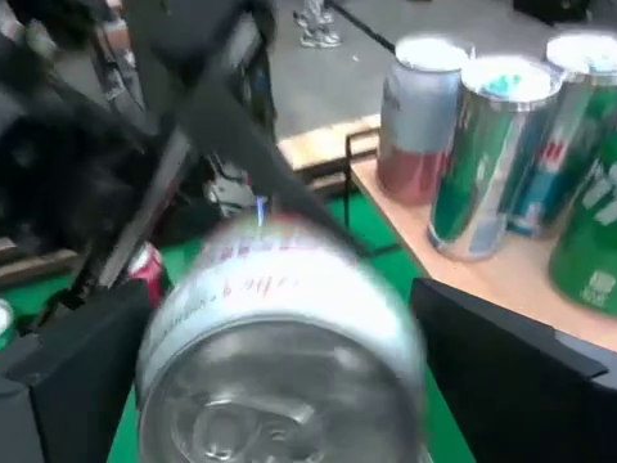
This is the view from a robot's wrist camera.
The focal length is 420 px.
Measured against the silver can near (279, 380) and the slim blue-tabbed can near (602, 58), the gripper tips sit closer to the silver can.
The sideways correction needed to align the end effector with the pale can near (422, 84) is 0.110 m to the right.
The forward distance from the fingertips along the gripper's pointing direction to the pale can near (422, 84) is 0.212 m.
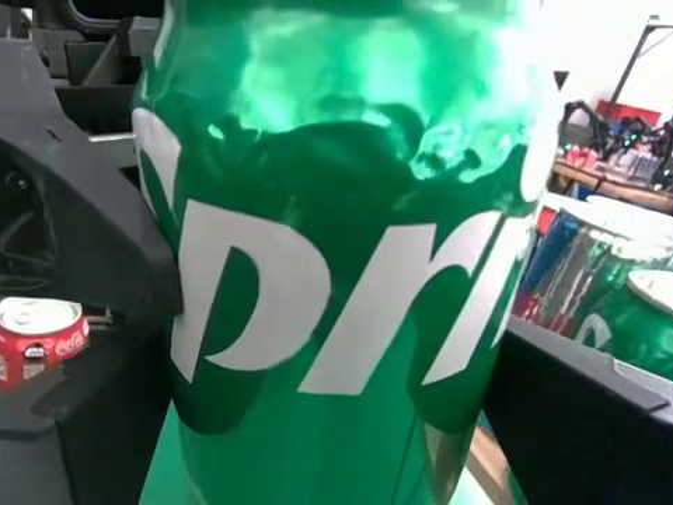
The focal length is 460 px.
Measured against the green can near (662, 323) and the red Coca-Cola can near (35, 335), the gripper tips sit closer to the green can.
